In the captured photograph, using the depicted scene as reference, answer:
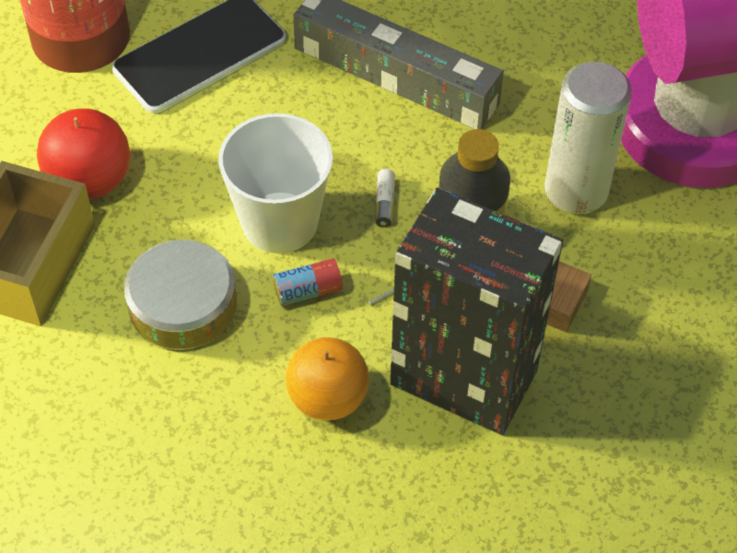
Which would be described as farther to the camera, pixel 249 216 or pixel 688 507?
pixel 249 216

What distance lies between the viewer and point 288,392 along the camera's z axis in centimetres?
112.6

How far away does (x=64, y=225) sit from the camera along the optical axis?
1181 mm

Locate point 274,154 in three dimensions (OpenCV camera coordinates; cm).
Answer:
(-7.6, -9.8, 122.9)

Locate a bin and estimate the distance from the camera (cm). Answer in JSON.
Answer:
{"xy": [26, 233], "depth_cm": 123.6}

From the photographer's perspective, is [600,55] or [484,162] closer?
[484,162]

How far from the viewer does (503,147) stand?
50.94 inches

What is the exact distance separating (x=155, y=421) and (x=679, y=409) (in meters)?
0.40

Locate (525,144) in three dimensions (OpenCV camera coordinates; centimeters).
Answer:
(13.3, -11.2, 129.6)

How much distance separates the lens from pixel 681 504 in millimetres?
1111

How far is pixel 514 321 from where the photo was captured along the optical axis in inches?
39.82

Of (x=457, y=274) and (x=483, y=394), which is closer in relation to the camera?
(x=457, y=274)

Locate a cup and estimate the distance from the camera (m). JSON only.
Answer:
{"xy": [276, 173], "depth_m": 1.244}

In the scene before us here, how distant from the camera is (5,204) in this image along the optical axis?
4.010ft

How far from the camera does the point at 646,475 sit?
112.4 centimetres

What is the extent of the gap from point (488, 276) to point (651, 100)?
34.7 centimetres

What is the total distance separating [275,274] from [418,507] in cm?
21.8

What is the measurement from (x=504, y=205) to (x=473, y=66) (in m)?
0.17

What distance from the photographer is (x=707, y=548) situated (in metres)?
1.09
